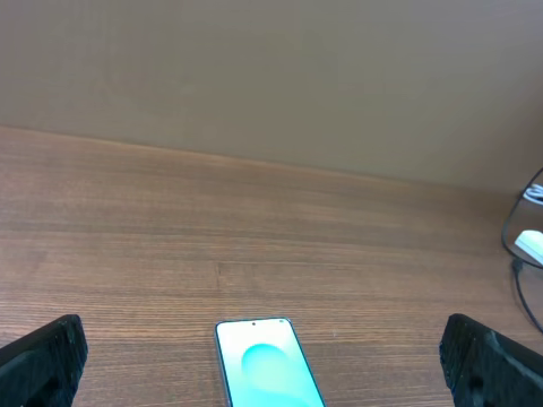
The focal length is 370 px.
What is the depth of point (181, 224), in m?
0.43
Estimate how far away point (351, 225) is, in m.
0.52
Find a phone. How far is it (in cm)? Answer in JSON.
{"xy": [269, 380], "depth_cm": 27.4}
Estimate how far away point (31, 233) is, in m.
0.36
